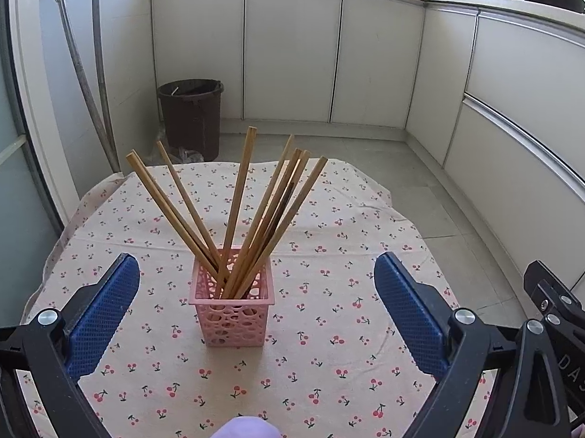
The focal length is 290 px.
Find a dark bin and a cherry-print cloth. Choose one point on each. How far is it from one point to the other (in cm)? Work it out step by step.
Dark bin: at (191, 103), depth ≈ 98.2 cm
Cherry-print cloth: at (335, 377), depth ≈ 25.7 cm
Gap across the image ≈ 57.6 cm
Depth gap = 98.2 - 25.7 = 72.5 cm
Total distance = √(gap across the image² + depth gap²) = √(57.6² + 72.5²) = 92.6 cm
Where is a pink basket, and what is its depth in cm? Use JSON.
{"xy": [230, 322], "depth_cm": 25.9}
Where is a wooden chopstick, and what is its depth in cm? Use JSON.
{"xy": [246, 284], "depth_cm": 28.5}
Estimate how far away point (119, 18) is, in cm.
80.2
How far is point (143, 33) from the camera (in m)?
1.007
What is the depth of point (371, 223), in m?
0.477
